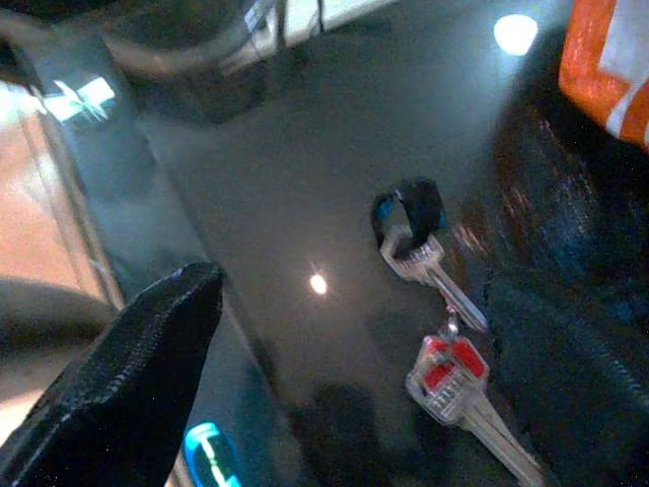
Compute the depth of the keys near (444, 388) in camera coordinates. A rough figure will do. Estimated at 14 centimeters.
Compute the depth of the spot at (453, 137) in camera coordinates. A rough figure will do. Estimated at 19 centimeters.
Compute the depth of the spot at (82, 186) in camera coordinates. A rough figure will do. Estimated at 18 centimeters.
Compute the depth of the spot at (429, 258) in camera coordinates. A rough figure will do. Estimated at 16 centimeters.
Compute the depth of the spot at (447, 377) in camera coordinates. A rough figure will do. Estimated at 14 centimeters.
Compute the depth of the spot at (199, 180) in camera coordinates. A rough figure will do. Estimated at 18 centimeters.
